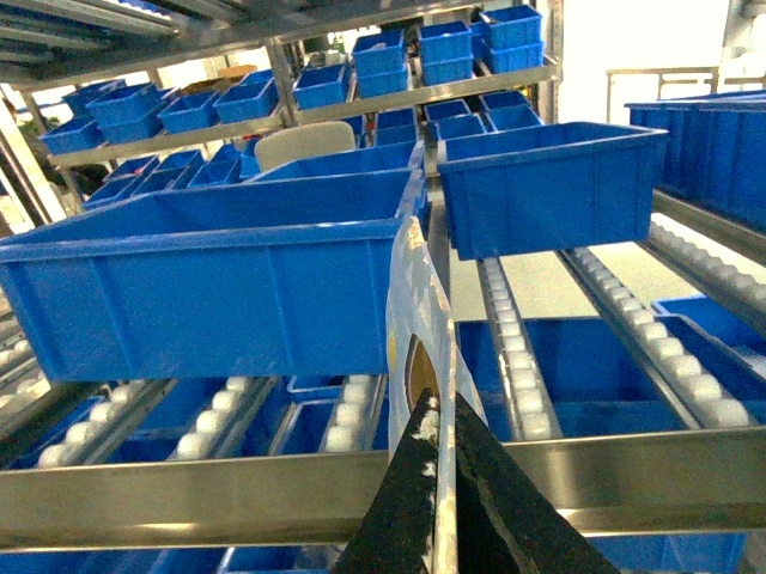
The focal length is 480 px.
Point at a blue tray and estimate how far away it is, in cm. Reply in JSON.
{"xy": [589, 200], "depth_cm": 76.6}
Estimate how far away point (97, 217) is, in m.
0.68
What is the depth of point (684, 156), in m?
0.87
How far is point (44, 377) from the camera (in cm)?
62.6
